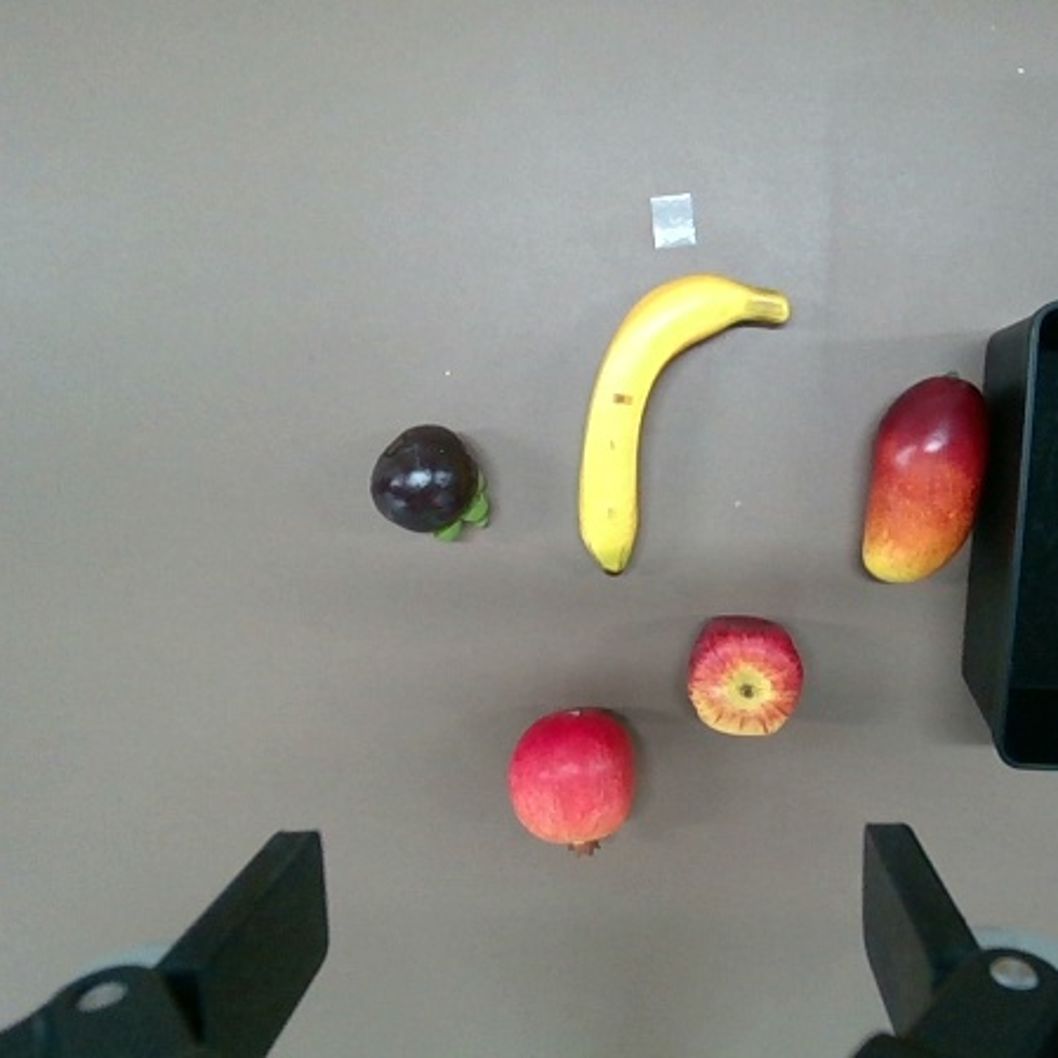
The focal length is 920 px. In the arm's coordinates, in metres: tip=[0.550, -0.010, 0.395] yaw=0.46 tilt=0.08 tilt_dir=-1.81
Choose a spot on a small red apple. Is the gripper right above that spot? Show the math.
Small red apple: at (745, 675)
Where the gripper would land: (675, 505)
Offset right in the image ≈ 0.040 m
Offset up in the image ≈ -0.088 m
Image right, in the arm's axes = (cos(yaw), sin(yaw)) = (cos(0.46), sin(0.46)) = (0.896, 0.444)
Image up, in the arm's axes = (-sin(yaw), cos(yaw)) = (-0.444, 0.896)
Move = offset right × image right + offset up × image up = 0.040 × (0.896, 0.444) + (-0.088) × (-0.444, 0.896) = (0.075, -0.061) m
Goal = tip + move = (0.550, -0.010) + (0.075, -0.061) = (0.625, -0.071) m
Distance to move = √(0.075² + (-0.061)²) = 0.097 m
Lined up (within 0.02 m)? 0.097 ≥ 0.02, so no
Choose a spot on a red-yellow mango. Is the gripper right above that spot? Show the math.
Red-yellow mango: at (924, 479)
Where the gripper would land: (675, 505)
Offset right in the image ≈ 0.139 m
Offset up in the image ≈ 0.021 m
Image right, in the arm's axes = (cos(yaw), sin(yaw)) = (cos(0.46), sin(0.46)) = (0.896, 0.444)
Image up, in the arm's axes = (-sin(yaw), cos(yaw)) = (-0.444, 0.896)
Move = offset right × image right + offset up × image up = 0.139 × (0.896, 0.444) + 0.021 × (-0.444, 0.896) = (0.115, 0.081) m
Goal = tip + move = (0.550, -0.010) + (0.115, 0.081) = (0.665, 0.071) m
Distance to move = √(0.115² + 0.081²) = 0.141 m
Lined up (within 0.02 m)? 0.141 ≥ 0.02, so no
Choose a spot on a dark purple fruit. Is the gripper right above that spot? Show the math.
Dark purple fruit: at (425, 479)
Where the gripper would land: (675, 505)
Offset right in the image ≈ -0.137 m
Offset up in the image ≈ 0.025 m
Image right, in the arm's axes = (cos(yaw), sin(yaw)) = (cos(0.46), sin(0.46)) = (0.896, 0.444)
Image up, in the arm's axes = (-sin(yaw), cos(yaw)) = (-0.444, 0.896)
Move = offset right × image right + offset up × image up = -0.137 × (0.896, 0.444) + 0.025 × (-0.444, 0.896) = (-0.134, -0.038) m
Goal = tip + move = (0.550, -0.010) + (-0.134, -0.038) = (0.416, -0.048) m
Distance to move = √((-0.134)² + (-0.038)²) = 0.139 m
Lined up (within 0.02 m)? 0.139 ≥ 0.02, so no
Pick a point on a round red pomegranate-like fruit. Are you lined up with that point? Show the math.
Round red pomegranate-like fruit: at (573, 776)
Where the gripper would land: (675, 505)
Offset right in the image ≈ -0.059 m
Offset up in the image ≈ -0.145 m
Image right, in the arm's axes = (cos(yaw), sin(yaw)) = (cos(0.46), sin(0.46)) = (0.896, 0.444)
Image up, in the arm's axes = (-sin(yaw), cos(yaw)) = (-0.444, 0.896)
Move = offset right × image right + offset up × image up = -0.059 × (0.896, 0.444) + (-0.145) × (-0.444, 0.896) = (0.012, -0.156) m
Goal = tip + move = (0.550, -0.010) + (0.012, -0.156) = (0.562, -0.166) m
Distance to move = √(0.012² + (-0.156)²) = 0.156 m
Lined up (within 0.02 m)? 0.156 ≥ 0.02, so no
